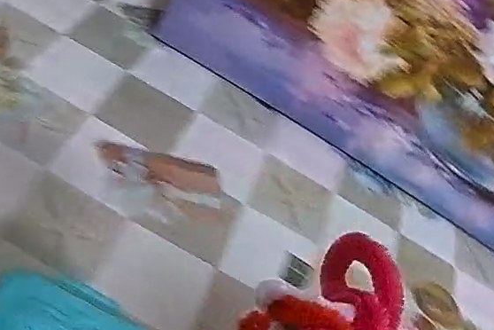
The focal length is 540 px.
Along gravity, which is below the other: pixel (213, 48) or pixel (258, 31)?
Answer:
pixel (213, 48)
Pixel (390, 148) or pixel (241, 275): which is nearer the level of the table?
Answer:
pixel (241, 275)
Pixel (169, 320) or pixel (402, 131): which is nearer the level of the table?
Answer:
pixel (169, 320)
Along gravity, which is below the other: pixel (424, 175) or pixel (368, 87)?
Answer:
pixel (424, 175)
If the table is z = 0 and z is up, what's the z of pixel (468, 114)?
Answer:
92mm
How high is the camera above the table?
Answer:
291mm
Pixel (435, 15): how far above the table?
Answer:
143mm
